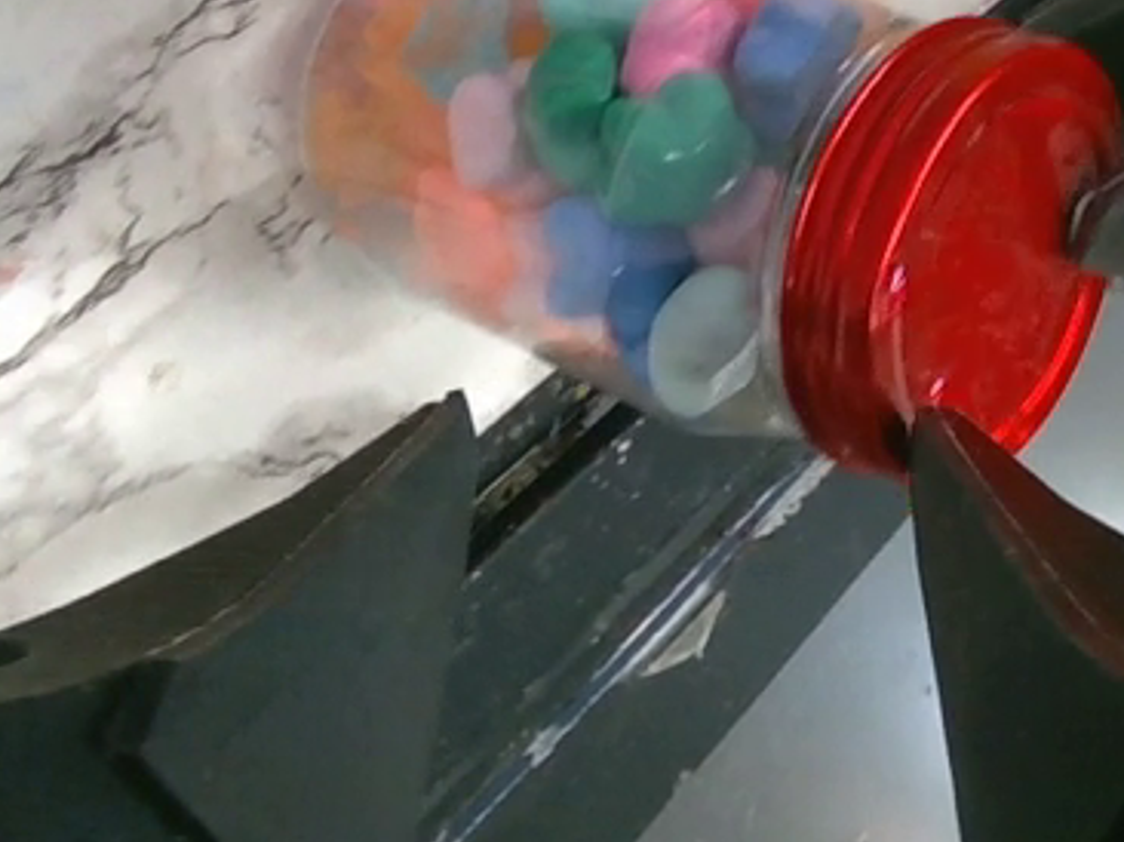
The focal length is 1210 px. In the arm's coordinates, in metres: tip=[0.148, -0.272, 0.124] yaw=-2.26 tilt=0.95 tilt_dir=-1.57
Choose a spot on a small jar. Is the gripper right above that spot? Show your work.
Small jar: pixel (772, 204)
Where the gripper would land: (256, 247)
Gap right in the image ≈ 0.011 m
Gap up in the image ≈ 0.027 m
Image right, in the arm's axes = (cos(yaw), sin(yaw)) = (cos(-2.26), sin(-2.26)) = (-0.636, -0.772)
Image up, in the arm's axes = (-sin(yaw), cos(yaw)) = (0.772, -0.636)
Move = gap right * image right + gap up * image up = 0.011 * (-0.636, -0.772) + 0.027 * (0.772, -0.636) = (0.014, -0.026) m
Target = tip + move = (0.148, -0.272) + (0.014, -0.026) = (0.162, -0.298) m
Length of the move = sqrt(0.014^2 + (-0.026)^2) = 0.030 m
Lined up (within 0.02 m)? 0.030 >= 0.02, so no
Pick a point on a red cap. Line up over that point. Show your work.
Red cap: pixel (935, 293)
Where the gripper would land: (256, 247)
Gap right in the image ≈ 0.025 m
Gap up in the image ≈ 0.015 m (as if seen from straight overhead; perspective puts the point's pixel below the landing spot)
Image right, in the arm's axes = (cos(yaw), sin(yaw)) = (cos(-2.26), sin(-2.26)) = (-0.636, -0.772)
Image up, in the arm's axes = (-sin(yaw), cos(yaw)) = (0.772, -0.636)
Move = gap right * image right + gap up * image up = 0.025 * (-0.636, -0.772) + 0.015 * (0.772, -0.636) = (-0.004, -0.029) m
Target = tip + move = (0.148, -0.272) + (-0.004, -0.029) = (0.144, -0.301) m
Length of the move = sqrt((-0.004)^2 + (-0.029)^2) = 0.029 m
Already lined up (within 0.02 m)? 0.029 >= 0.02, so no
